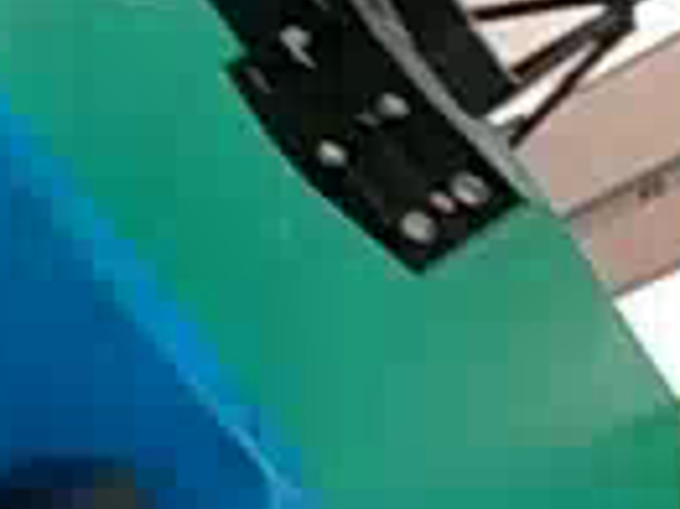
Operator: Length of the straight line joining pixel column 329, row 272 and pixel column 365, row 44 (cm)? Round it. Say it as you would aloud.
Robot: thirty-nine centimetres
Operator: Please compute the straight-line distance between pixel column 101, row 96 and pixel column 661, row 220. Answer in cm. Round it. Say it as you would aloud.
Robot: one hundred thirty-five centimetres
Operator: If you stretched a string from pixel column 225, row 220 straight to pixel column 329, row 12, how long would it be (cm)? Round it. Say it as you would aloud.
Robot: thirty-three centimetres
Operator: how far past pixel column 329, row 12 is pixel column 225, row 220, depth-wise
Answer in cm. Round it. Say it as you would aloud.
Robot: thirty-two centimetres
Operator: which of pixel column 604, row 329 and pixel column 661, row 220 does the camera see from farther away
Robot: pixel column 661, row 220
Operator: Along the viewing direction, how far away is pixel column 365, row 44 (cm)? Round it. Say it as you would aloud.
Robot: twenty-nine centimetres
